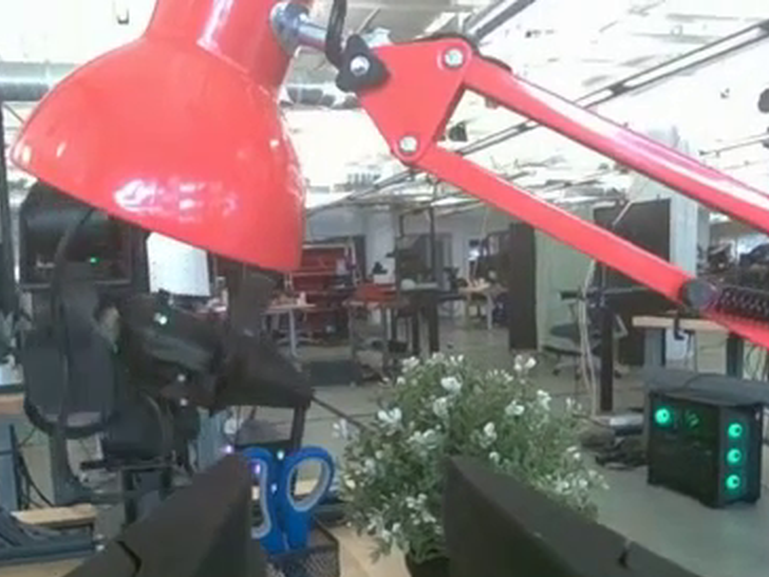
Operator: Which way and how far, horizontally and vertically, to line the fingers up with the blue-handled scissors? Report lengths in millimeters.
Robot: left: 17 mm and down: 203 mm
Operator: How much approach distance remains between the fingertips and the blue-handled scissors? Report lengths in millimeters.
Robot: ~302 mm
